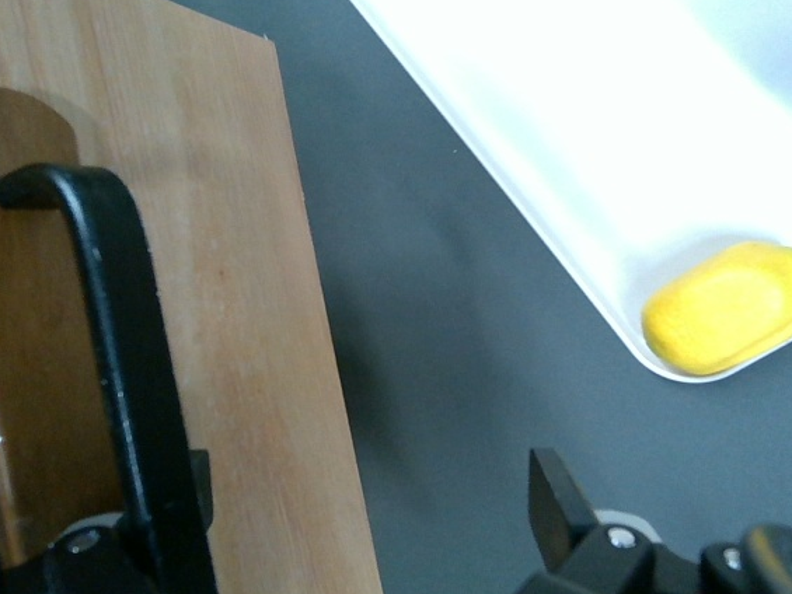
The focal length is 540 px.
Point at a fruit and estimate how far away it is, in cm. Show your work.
Location: (731, 308)
Opposite edges: (709, 258), (757, 354)
Size in pixels = √((757 - 709)² + (354 - 258)²) = 107 px
Physical size ≈ 5.0 cm
Depth = focal length · physical size / size in pixels = 540 · 5.0 / 107 = 25.2 cm
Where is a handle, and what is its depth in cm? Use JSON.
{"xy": [118, 328], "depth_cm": 10.4}
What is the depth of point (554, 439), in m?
0.348
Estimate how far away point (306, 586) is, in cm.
18.2
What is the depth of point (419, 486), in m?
0.405
